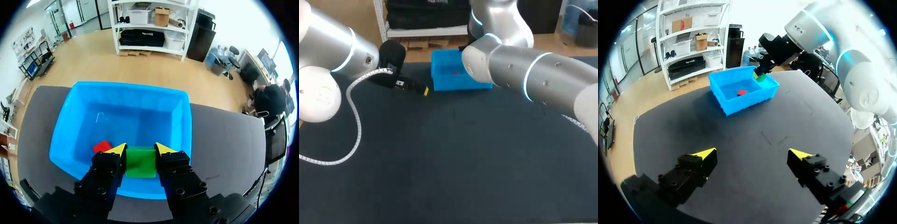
From where the picture was taken, the box at pixel [731, 104] is about 282 millimetres away.
From where the picture was taken, the held green cube at pixel [760, 77] is about 304 millimetres away.
From where the picture was taken, point [708, 122] is about 287 millimetres away.
From where the picture was taken, point [766, 65] is about 252 millimetres away.
